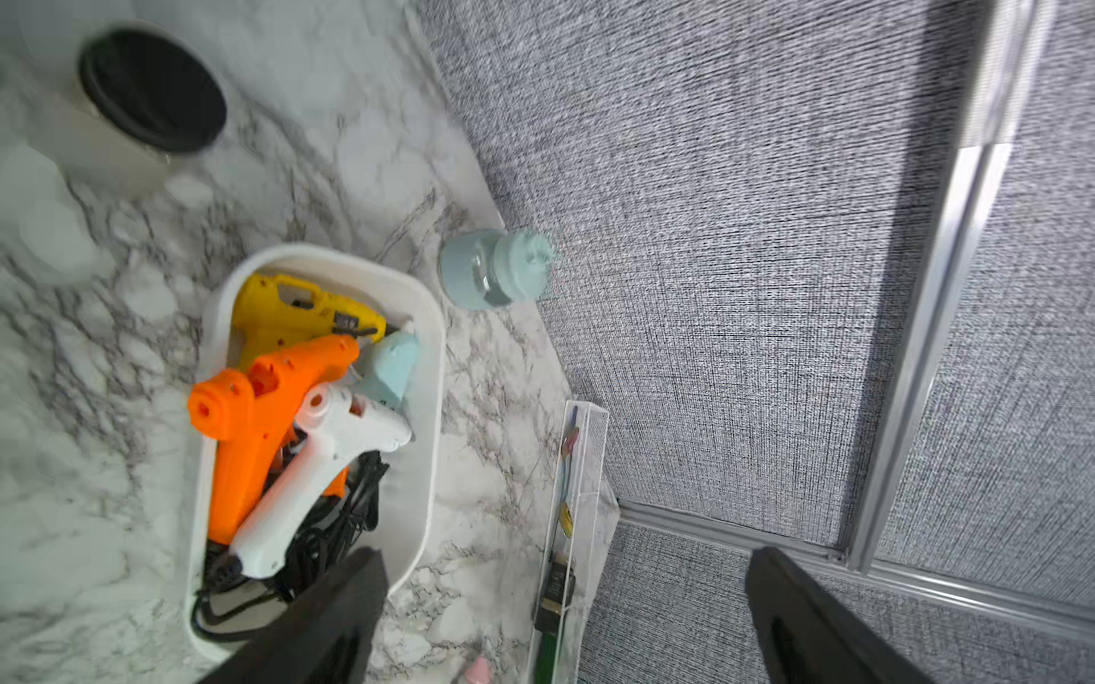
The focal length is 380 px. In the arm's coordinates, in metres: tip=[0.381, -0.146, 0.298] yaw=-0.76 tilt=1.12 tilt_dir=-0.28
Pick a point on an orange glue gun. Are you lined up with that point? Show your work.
Orange glue gun: pixel (255, 415)
Spot straight below the gripper: (150, 429)
Error right in the picture ≈ 0.019 m
Error up in the picture ≈ 0.012 m
Picture right, in the arm's axes = (cos(yaw), sin(yaw)) = (cos(-0.76), sin(-0.76)) = (0.725, -0.689)
Picture up, in the arm's axes = (-sin(yaw), cos(yaw)) = (0.689, 0.725)
Move = error right × picture right + error up × picture up = 0.019 × (0.725, -0.689) + 0.012 × (0.689, 0.725) = (0.022, -0.004) m
Target = tip + move = (0.381, -0.146) + (0.022, -0.004) = (0.403, -0.150) m
Length of the move = √(0.022² + (-0.004)²) = 0.022 m
Lined up (within 0.02 m)? 0.022 ≥ 0.02, so no
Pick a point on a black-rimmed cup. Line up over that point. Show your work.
Black-rimmed cup: pixel (151, 88)
Spot straight below the gripper: (150, 429)
Error right in the picture ≈ -0.020 m
Error up in the picture ≈ 0.149 m
Picture right, in the arm's axes = (cos(yaw), sin(yaw)) = (cos(-0.76), sin(-0.76)) = (0.725, -0.689)
Picture up, in the arm's axes = (-sin(yaw), cos(yaw)) = (0.689, 0.725)
Move = error right × picture right + error up × picture up = -0.020 × (0.725, -0.689) + 0.149 × (0.689, 0.725) = (0.088, 0.122) m
Target = tip + move = (0.381, -0.146) + (0.088, 0.122) = (0.469, -0.024) m
Length of the move = √(0.088² + 0.122²) = 0.150 m
Lined up before moving (within 0.02 m)? 0.150 ≥ 0.02, so no
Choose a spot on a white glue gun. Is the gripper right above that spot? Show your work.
White glue gun: pixel (332, 450)
Spot straight below the gripper: (150, 429)
Error right in the picture ≈ 0.059 m
Error up in the picture ≈ -0.016 m
Picture right, in the arm's axes = (cos(yaw), sin(yaw)) = (cos(-0.76), sin(-0.76)) = (0.725, -0.689)
Picture up, in the arm's axes = (-sin(yaw), cos(yaw)) = (0.689, 0.725)
Move = error right × picture right + error up × picture up = 0.059 × (0.725, -0.689) + (-0.016) × (0.689, 0.725) = (0.032, -0.052) m
Target = tip + move = (0.381, -0.146) + (0.032, -0.052) = (0.413, -0.198) m
Length of the move = √(0.032² + (-0.052)²) = 0.061 m
Lined up (within 0.02 m)? 0.061 ≥ 0.02, so no
